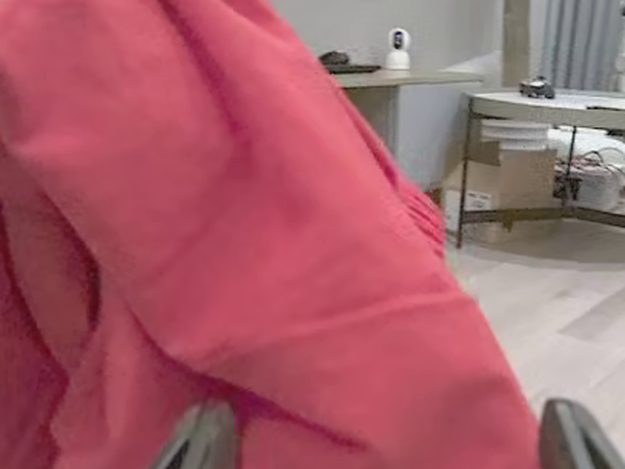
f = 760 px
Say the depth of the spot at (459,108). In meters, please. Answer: 2.519 m
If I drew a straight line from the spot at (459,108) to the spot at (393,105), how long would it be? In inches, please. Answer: 12.8 in
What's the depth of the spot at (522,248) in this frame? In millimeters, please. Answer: 2397 mm
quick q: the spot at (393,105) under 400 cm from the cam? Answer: yes
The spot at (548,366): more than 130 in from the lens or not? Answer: no
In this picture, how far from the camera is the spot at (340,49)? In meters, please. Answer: 2.602 m
